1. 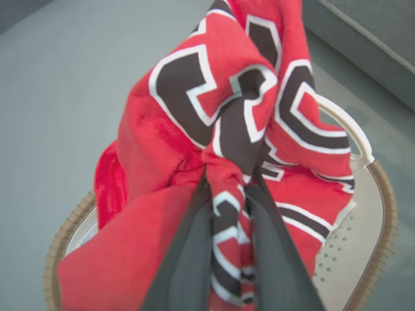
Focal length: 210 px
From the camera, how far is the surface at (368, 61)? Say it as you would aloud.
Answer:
Twelve inches
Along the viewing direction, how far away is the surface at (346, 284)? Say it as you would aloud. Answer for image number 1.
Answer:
Eight inches
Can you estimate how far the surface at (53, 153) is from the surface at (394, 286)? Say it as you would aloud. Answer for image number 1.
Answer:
Twenty-four inches
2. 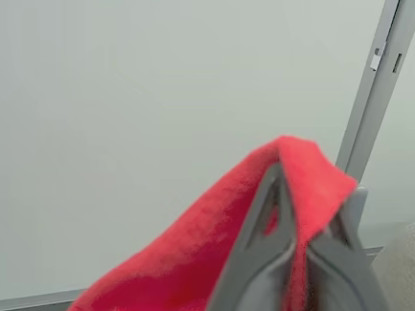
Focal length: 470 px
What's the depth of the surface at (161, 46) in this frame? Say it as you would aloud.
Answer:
Twenty-four inches
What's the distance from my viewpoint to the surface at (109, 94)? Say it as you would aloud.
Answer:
Twenty-four inches
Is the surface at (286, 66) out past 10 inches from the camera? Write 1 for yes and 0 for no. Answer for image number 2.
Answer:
1
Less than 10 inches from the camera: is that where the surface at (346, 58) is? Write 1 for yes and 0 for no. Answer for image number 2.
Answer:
0
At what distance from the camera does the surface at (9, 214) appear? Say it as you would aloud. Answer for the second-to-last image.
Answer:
Fourteen inches
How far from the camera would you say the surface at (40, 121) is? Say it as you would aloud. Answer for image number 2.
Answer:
Twenty-four inches
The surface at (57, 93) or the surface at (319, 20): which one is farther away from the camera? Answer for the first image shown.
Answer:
The surface at (57, 93)
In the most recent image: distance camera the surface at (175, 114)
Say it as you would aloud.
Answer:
Twenty-six inches
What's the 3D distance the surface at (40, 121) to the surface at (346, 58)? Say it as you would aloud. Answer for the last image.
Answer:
Eighteen inches
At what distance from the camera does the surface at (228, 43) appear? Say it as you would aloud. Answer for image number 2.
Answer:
Twenty-five inches
